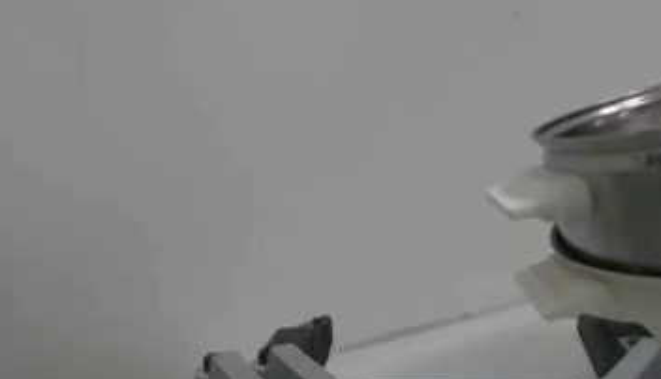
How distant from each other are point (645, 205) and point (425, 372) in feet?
1.234

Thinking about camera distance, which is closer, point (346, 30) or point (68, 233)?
point (346, 30)

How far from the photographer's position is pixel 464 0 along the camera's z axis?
648 mm

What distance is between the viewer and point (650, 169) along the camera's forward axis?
0.264m

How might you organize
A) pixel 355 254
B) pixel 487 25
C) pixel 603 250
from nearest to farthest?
pixel 603 250 < pixel 487 25 < pixel 355 254

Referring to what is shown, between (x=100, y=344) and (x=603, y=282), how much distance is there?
2.000 feet

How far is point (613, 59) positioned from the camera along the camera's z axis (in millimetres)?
643

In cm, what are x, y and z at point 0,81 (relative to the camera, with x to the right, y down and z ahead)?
(-34.0, -11.3, 70.0)

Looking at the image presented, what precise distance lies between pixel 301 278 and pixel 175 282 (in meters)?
0.141

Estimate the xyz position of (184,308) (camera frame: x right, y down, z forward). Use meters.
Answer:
(-0.161, 0.135, 0.735)

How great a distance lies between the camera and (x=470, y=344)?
0.636m

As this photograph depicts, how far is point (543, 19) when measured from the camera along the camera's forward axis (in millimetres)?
643

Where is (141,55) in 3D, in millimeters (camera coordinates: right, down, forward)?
(-195, -142, 685)

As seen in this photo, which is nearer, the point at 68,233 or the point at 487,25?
the point at 487,25

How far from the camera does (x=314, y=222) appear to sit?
0.705 m

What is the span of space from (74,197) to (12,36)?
0.583ft

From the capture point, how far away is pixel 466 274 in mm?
702

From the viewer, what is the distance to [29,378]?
0.762 meters

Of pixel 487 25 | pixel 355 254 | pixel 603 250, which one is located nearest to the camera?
pixel 603 250

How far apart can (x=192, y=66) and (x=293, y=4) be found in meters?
0.126

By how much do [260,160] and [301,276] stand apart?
14.0 cm

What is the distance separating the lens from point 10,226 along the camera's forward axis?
72.9 centimetres

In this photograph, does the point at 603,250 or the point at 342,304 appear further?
the point at 342,304
